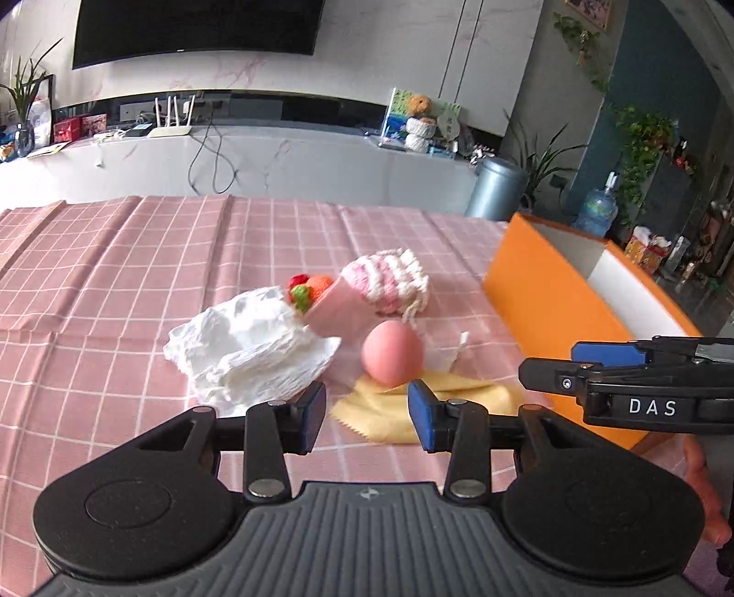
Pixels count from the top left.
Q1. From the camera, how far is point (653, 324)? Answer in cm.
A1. 35 cm

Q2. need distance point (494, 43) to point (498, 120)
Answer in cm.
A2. 48 cm

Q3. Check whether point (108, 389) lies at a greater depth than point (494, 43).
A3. no

